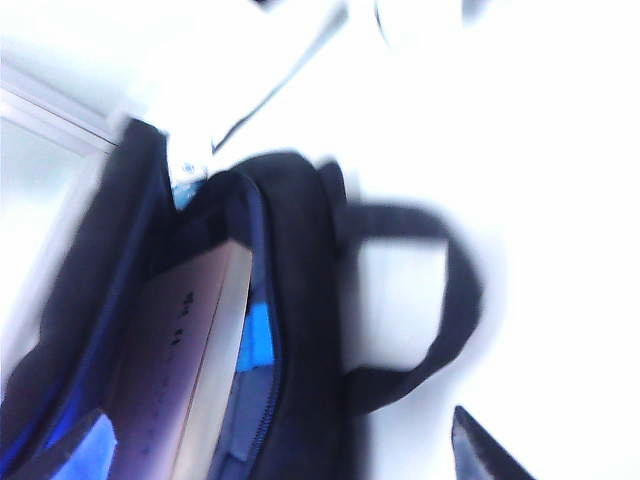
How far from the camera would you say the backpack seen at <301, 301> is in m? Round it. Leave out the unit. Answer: 0.25
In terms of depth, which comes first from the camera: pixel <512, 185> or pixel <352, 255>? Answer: pixel <512, 185>
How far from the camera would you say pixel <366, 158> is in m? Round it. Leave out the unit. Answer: 0.31
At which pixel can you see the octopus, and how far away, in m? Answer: no octopus in this image
